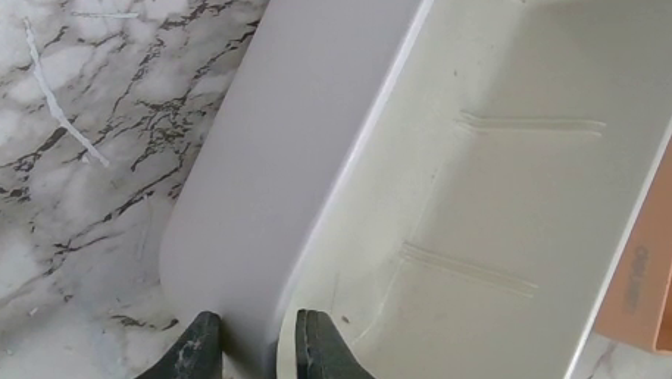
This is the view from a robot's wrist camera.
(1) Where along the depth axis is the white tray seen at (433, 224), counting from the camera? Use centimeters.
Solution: Around 23.8cm
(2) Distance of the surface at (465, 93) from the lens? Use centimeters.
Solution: Around 24.4cm
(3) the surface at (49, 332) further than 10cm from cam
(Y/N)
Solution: Y
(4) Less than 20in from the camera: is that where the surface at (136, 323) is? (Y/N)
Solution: Y
